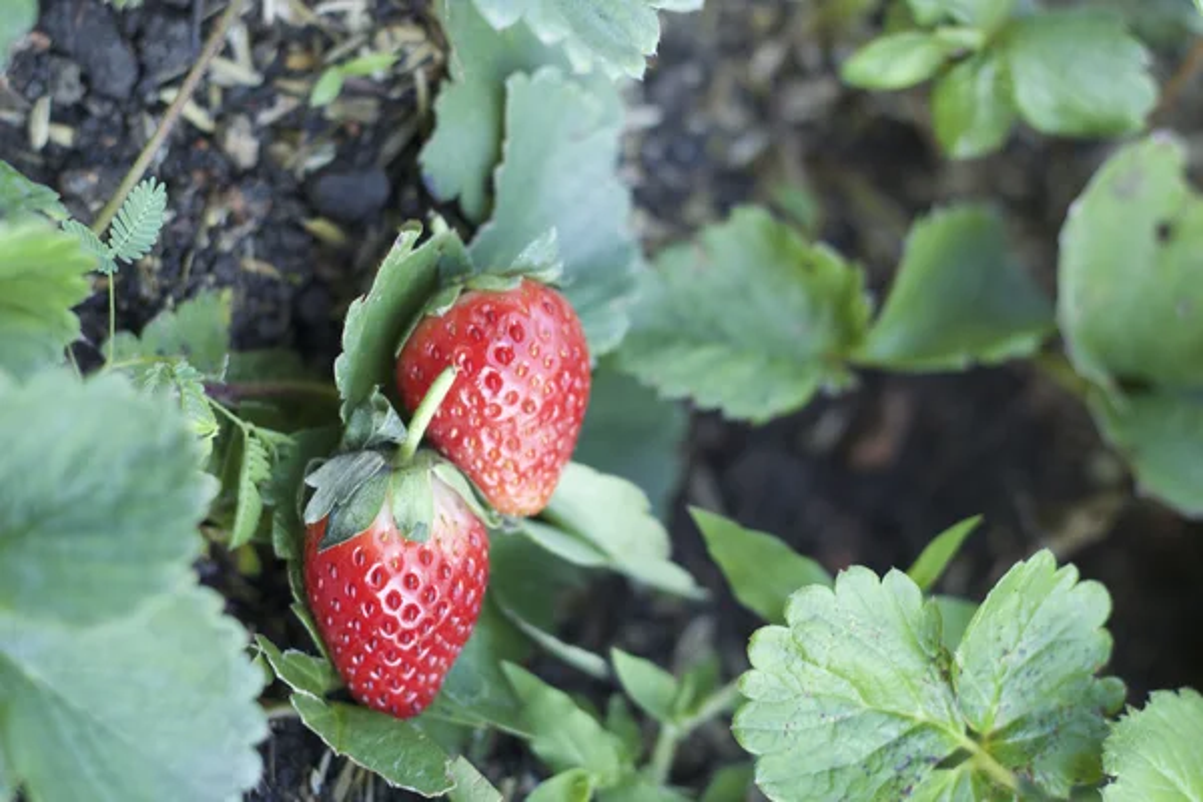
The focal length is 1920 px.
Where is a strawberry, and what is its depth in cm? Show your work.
Pixel: (504, 387)
Edges: (488, 289), (524, 514)
Span in pixels = sqrt((524 - 488)^2 + (514 - 289)^2) = 228 px
Physical span ≈ 3.6 cm
Distance from the camera = focal length * physical span / span in pixels = 1920 * 3.6 / 228 = 30.3 cm
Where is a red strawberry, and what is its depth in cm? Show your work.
Pixel: (397, 598)
Edges: (367, 704), (434, 476)
Span in pixels = sqrt((434 - 367)^2 + (704 - 476)^2) = 238 px
Physical span ≈ 3.7 cm
Distance from the camera = focal length * physical span / span in pixels = 1920 * 3.7 / 238 = 29.8 cm
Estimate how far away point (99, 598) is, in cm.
24.9
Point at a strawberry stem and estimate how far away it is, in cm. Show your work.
Pixel: (426, 416)
Edges: (397, 464), (452, 365)
Span in pixels = sqrt((452 - 397)^2 + (464 - 365)^2) = 113 px
Physical span ≈ 1.7 cm
Distance from the camera = focal length * physical span / span in pixels = 1920 * 1.7 / 113 = 28.9 cm
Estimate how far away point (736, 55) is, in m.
0.416
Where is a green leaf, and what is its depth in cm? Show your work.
Pixel: (568, 197)
Edges: (544, 69), (596, 357)
Span in pixels = sqrt((596 - 544)^2 + (357 - 69)^2) = 293 px
Physical span ≈ 5.1 cm
Distance from the camera = focal length * physical span / span in pixels = 1920 * 5.1 / 293 = 33.4 cm
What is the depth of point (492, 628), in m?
0.333
